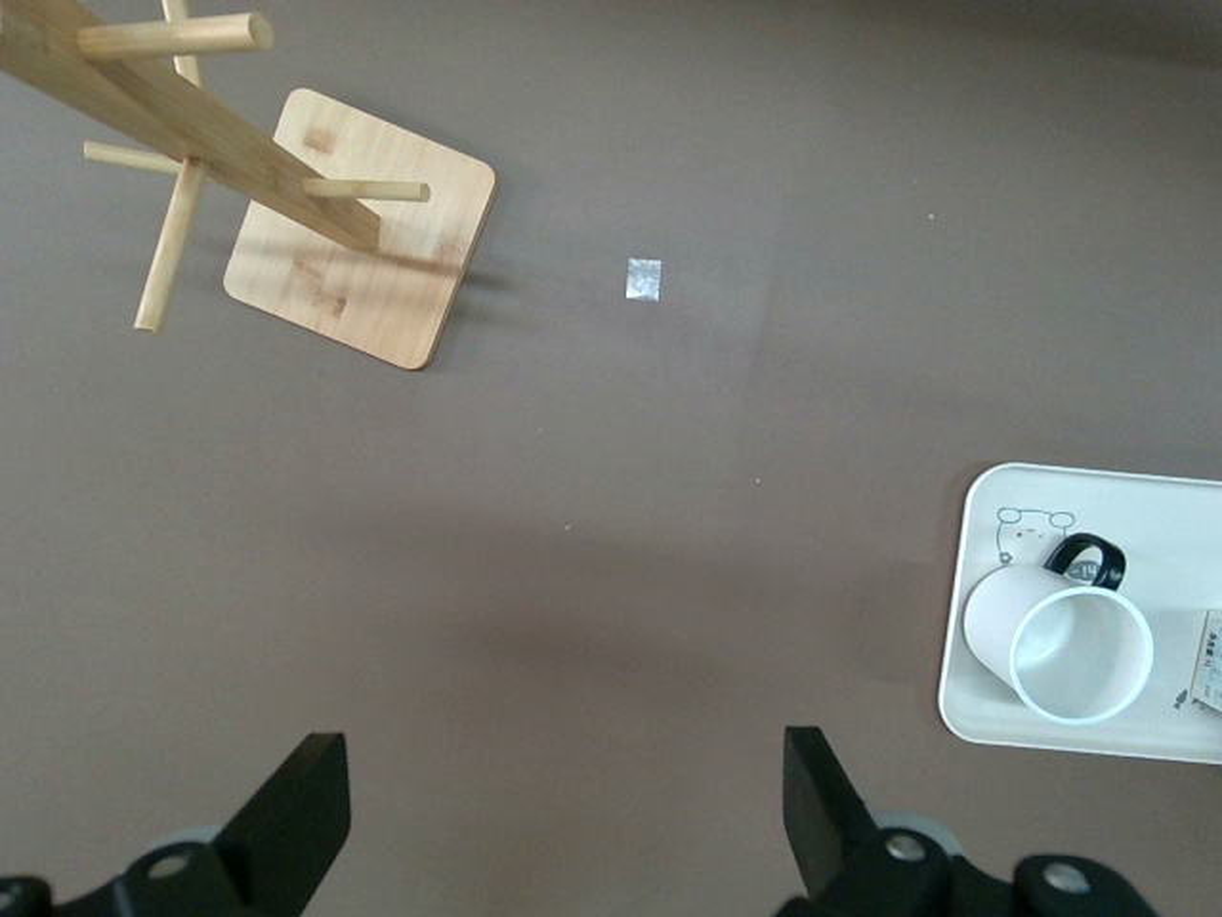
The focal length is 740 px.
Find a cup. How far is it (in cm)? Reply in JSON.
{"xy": [1072, 644], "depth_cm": 55.8}
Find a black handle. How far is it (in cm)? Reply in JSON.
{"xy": [1058, 562], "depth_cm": 54.6}
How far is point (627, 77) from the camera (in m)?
0.532
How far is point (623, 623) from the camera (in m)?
0.569
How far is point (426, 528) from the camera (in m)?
0.563
